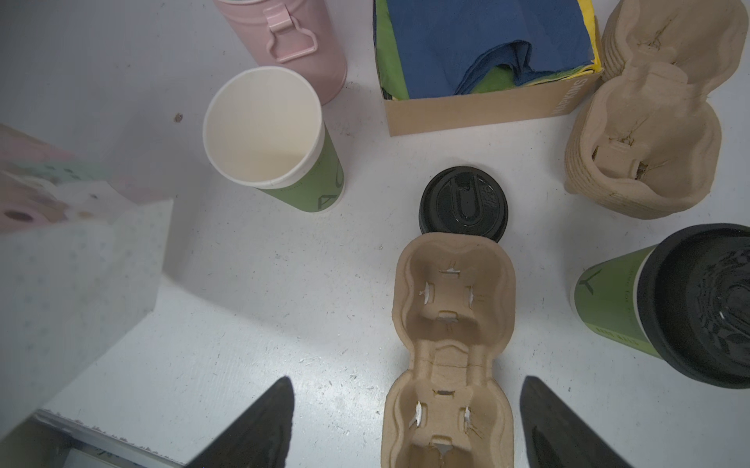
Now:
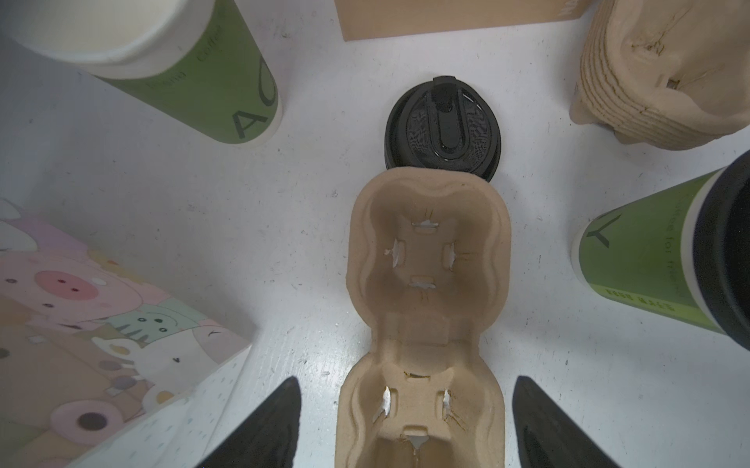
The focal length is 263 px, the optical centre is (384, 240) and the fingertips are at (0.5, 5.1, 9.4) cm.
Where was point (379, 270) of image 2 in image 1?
[415, 307]
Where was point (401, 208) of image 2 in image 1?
[432, 260]
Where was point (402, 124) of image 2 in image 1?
[433, 200]
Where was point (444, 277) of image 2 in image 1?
[465, 313]
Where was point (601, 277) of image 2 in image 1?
[591, 317]
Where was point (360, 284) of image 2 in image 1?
[402, 317]
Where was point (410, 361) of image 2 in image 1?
[439, 379]
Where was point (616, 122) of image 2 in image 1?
[594, 199]
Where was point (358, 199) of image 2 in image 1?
[401, 255]
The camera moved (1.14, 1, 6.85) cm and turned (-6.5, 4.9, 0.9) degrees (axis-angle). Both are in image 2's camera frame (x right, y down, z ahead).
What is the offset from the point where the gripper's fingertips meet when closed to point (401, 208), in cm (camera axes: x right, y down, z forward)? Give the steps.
Same point in image 1: (432, 260)
Lens distortion: small, but non-square pixels can throw off triangulation
Depth by eye ~ 18.6 cm
Right of the camera ~ 1.2 cm
Down from the camera ~ -2.1 cm
From the fingertips = (right, down, depth) - fingertips = (1.2, -2.1, 18.6) - (0.5, 5.1, 9.4) = (0.7, -7.2, 9.2) cm
Between the fingers? no
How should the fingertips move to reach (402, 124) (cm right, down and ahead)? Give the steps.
Same point in image 1: (433, 200)
Lens distortion: small, but non-square pixels can throw off triangulation
Depth by eye ~ 18.7 cm
Right of the camera ~ 1.3 cm
Down from the camera ~ -7.7 cm
From the fingertips = (right, down, depth) - fingertips = (1.3, -7.7, 18.7) - (0.5, 5.1, 9.4) = (0.8, -12.8, 9.3) cm
Between the fingers? no
